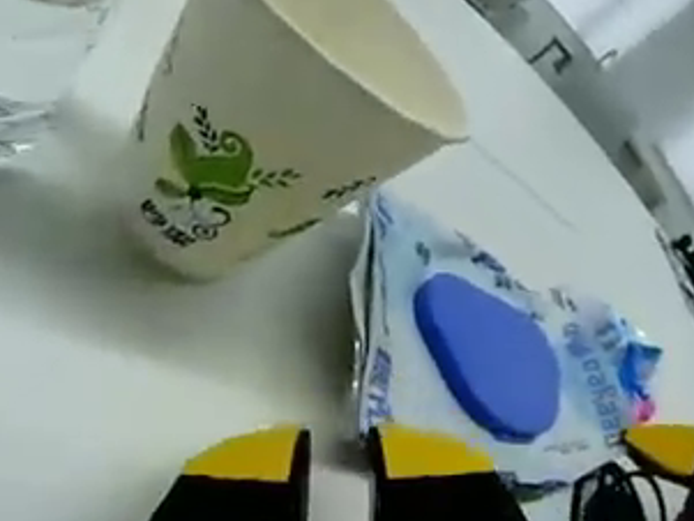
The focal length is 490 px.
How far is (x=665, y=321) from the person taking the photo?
66.5 cm

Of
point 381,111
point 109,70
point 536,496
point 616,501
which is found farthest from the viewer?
point 616,501

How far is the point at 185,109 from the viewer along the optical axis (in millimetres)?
94

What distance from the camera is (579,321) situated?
0.930ft

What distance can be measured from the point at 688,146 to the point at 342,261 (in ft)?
10.006

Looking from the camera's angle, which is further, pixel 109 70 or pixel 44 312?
pixel 109 70

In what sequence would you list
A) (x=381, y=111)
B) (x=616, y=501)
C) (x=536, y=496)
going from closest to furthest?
1. (x=381, y=111)
2. (x=536, y=496)
3. (x=616, y=501)

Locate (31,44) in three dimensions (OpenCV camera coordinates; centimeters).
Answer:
(-6.3, -4.1, 7.5)

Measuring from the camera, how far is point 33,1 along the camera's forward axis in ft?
0.212

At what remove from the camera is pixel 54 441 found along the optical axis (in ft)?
0.292

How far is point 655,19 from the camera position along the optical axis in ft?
8.801

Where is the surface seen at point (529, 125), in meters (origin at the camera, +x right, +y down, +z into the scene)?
(0.237, -0.171, 0.584)

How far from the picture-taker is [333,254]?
186 millimetres

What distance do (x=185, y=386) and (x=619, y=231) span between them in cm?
76.5

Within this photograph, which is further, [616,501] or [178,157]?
[616,501]

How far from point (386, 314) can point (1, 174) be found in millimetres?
130

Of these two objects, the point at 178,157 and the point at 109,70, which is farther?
the point at 109,70

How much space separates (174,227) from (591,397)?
0.239m

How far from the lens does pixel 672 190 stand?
2.372 m

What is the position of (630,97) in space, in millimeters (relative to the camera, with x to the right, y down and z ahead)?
(1908, -1040, 2736)

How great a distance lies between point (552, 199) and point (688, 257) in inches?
57.70

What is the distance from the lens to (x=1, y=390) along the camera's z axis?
0.085 meters

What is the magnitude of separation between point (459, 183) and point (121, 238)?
236mm
